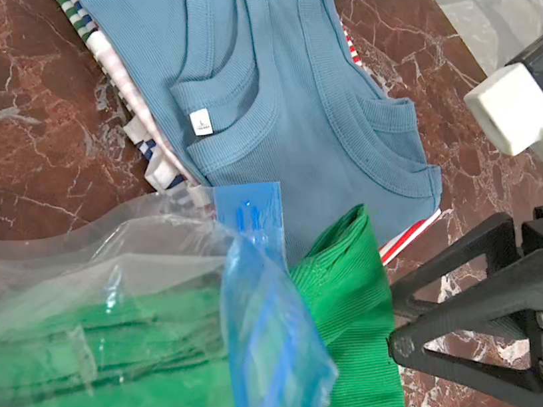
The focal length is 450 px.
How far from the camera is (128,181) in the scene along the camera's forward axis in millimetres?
307

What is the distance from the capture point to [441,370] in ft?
0.652

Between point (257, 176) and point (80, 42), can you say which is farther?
point (80, 42)

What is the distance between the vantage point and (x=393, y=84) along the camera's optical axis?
46.8 cm

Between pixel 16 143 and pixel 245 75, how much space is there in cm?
15.5

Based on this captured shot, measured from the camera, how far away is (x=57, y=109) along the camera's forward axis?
0.982ft

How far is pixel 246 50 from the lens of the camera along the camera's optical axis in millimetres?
335

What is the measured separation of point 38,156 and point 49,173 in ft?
0.040

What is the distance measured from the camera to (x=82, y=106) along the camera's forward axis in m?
0.308

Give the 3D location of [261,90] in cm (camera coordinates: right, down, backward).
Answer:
(-0.7, -7.1, -31.8)

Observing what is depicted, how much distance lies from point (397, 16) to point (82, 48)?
33.6 centimetres

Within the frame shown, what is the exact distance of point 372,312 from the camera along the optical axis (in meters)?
0.217

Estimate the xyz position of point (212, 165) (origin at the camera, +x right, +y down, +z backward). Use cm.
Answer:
(-3.8, -2.1, -28.7)

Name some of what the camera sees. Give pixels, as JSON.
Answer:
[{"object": "blue zip-seal strip", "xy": [272, 351]}]

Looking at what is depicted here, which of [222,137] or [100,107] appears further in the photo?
[100,107]

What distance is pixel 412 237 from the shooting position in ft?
1.235

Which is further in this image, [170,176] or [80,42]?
[80,42]

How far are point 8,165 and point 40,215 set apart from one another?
34 millimetres
